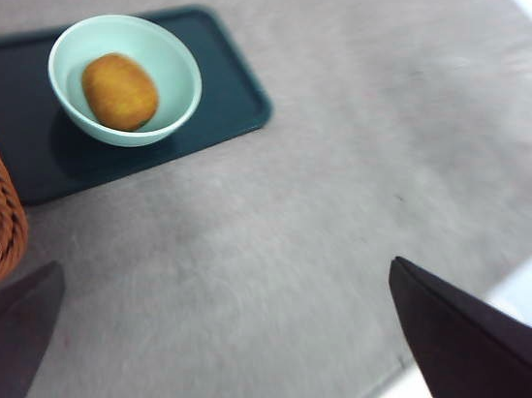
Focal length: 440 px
> Hey, is the hand aimed at the golden-brown fruit to within about 5 centimeters?
No
> What's the gripper-frame vertical offset between the gripper's line and the mint-green bowl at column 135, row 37 in cm?
4.0 centimeters up
> Are the gripper fingertips closer than 20 centimeters to the black rectangular tray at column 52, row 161?
No
> In this picture, the mint-green bowl is left of the gripper or right?
Left
> Along the approach direction, how far must the gripper still advance to reach the mint-green bowl in cm?
31.6 centimeters
